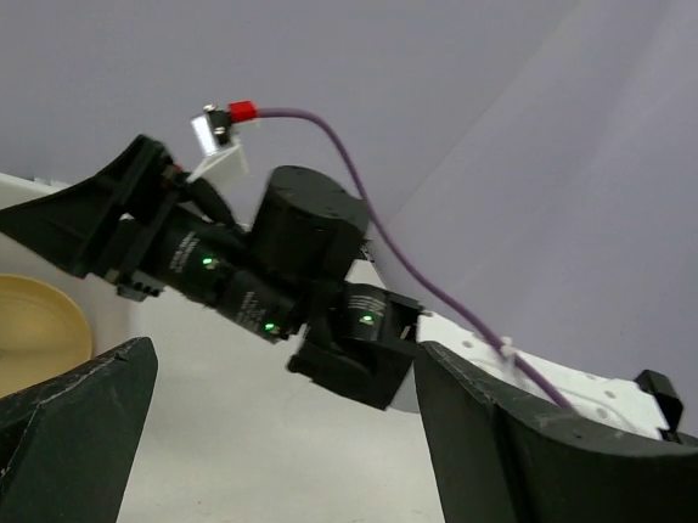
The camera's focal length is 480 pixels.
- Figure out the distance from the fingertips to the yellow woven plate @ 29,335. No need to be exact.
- 44 cm
